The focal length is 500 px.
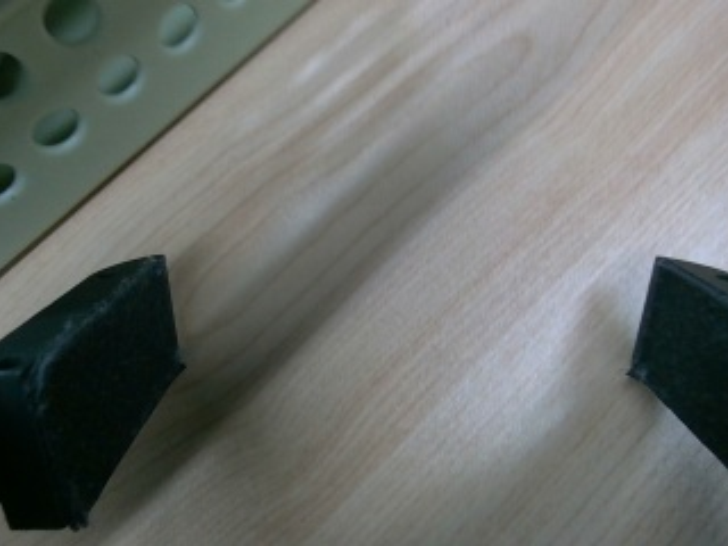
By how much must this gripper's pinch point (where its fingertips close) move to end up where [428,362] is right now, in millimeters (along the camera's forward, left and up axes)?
(-14, -3, -11)

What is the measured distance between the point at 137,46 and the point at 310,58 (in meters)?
0.042

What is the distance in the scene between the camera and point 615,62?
11.5 centimetres

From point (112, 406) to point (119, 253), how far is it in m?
0.048

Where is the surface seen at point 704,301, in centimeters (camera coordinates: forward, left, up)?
(7.2, -5.0, -0.4)

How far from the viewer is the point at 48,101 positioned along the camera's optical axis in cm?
8.6

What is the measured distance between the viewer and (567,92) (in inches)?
4.48

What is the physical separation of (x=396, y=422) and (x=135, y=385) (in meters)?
0.048

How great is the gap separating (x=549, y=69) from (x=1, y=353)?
0.119 meters

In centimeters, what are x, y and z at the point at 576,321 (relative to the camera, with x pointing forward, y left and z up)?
(10.0, -4.3, -1.0)

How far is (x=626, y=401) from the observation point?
95 millimetres

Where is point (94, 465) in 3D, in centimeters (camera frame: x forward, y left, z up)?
(6.7, 3.7, -2.6)

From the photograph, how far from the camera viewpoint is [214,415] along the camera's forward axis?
9.9 centimetres

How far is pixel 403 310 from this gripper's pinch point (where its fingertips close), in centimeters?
1.1

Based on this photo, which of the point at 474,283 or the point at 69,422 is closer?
the point at 69,422

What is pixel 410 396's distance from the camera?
9.8 cm

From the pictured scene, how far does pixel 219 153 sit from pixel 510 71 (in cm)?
7.1

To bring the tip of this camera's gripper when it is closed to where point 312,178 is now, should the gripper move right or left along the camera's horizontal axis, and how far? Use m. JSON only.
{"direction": "left", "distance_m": 0.021}

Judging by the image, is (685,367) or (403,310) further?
(403,310)

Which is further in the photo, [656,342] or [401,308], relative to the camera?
[401,308]

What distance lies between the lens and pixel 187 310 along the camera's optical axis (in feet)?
0.345

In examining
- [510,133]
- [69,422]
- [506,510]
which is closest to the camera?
[69,422]

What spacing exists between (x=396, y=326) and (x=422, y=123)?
0.047m

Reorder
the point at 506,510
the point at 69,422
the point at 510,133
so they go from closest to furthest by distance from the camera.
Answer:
1. the point at 69,422
2. the point at 506,510
3. the point at 510,133

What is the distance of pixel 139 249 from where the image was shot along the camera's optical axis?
10.9cm

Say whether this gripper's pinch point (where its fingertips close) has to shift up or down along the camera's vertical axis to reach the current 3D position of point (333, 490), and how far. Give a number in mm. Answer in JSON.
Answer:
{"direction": "down", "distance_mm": 34}

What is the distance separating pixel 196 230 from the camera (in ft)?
0.360
